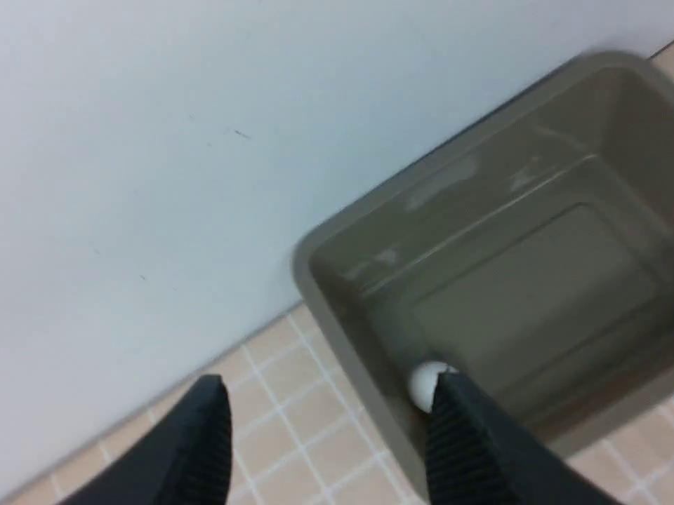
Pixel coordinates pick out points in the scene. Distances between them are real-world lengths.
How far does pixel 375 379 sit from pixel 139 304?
6.56 inches

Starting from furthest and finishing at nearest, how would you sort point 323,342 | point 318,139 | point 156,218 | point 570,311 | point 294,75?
point 323,342 > point 570,311 > point 318,139 > point 156,218 > point 294,75

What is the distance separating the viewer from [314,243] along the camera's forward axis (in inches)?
18.44

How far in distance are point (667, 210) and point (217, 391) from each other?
1.635ft

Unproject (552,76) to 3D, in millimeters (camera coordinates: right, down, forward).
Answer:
(164, -134, 493)

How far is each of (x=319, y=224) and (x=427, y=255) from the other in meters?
0.116

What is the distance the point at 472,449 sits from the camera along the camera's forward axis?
0.091 metres

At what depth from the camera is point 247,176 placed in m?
0.374

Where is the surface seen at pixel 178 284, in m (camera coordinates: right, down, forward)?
(-0.106, 0.021, 0.422)

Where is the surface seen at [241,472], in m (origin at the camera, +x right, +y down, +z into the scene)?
(-0.077, 0.178, 0.508)

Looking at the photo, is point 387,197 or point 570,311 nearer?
point 387,197

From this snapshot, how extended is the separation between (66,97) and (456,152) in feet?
0.955

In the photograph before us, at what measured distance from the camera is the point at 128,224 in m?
0.345

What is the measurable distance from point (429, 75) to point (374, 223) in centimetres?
11.9

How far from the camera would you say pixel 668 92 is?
18.18 inches

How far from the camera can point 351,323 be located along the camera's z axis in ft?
1.565

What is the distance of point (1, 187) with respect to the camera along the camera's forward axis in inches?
10.84

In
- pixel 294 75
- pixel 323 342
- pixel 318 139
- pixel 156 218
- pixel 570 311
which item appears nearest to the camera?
pixel 294 75

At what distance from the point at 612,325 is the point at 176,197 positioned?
34.2 cm

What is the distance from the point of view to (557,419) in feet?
1.480

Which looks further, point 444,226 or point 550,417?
point 444,226

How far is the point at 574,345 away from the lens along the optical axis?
49.2 cm
